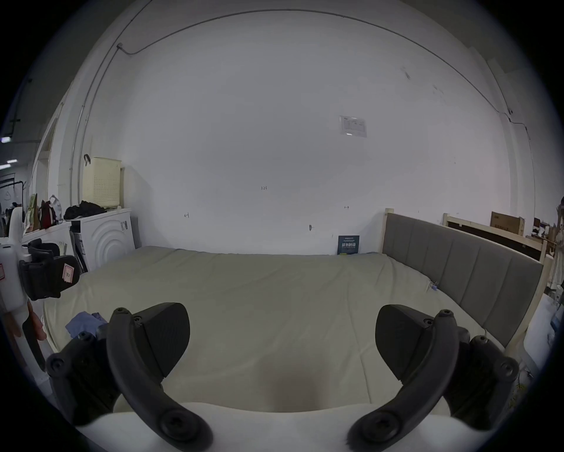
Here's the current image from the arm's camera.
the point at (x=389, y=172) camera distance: 1.123m
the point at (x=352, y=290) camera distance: 0.670m
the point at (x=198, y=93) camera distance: 1.008m
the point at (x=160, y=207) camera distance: 1.207m
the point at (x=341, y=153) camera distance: 1.113m
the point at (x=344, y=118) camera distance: 1.056m
